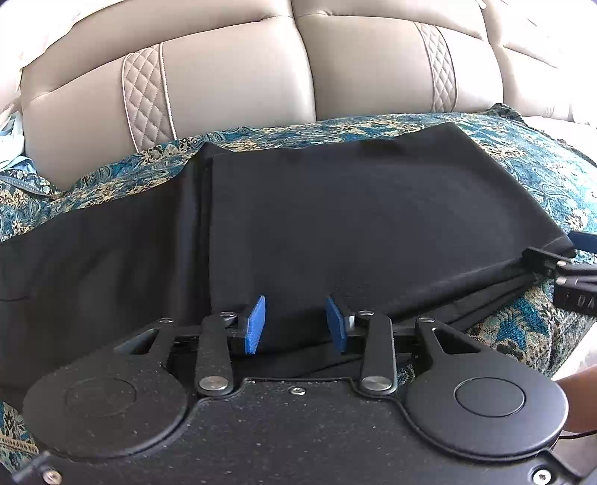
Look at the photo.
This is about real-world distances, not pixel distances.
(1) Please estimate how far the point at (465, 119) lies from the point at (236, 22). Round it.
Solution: 51 cm
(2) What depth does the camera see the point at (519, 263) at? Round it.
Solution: 17 cm
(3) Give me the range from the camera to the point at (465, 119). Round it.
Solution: 45 cm
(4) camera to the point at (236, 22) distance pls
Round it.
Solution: 45 cm
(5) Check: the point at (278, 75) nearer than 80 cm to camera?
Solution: yep
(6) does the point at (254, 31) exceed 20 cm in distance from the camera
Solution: yep
